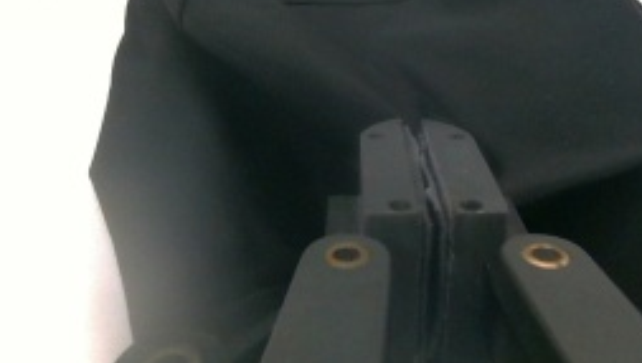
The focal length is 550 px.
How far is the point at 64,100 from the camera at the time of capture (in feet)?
0.739

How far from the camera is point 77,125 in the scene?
0.711 ft

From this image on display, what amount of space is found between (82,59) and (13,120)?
37 millimetres

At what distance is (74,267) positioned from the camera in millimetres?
183

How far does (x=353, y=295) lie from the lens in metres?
0.065

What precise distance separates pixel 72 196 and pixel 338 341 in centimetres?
16.6

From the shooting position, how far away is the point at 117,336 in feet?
0.553

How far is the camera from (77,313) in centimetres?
17.5

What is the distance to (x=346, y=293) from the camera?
6.5 centimetres

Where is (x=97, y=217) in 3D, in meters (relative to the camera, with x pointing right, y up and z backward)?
(-0.075, -0.011, -0.193)

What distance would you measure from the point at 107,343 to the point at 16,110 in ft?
0.367

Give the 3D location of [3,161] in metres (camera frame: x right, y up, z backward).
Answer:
(-0.117, 0.008, -0.212)

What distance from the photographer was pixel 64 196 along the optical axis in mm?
199

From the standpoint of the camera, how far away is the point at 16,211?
0.199 m

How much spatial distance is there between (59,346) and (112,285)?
0.021 m

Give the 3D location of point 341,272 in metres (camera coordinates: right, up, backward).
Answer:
(0.003, -0.011, -0.069)
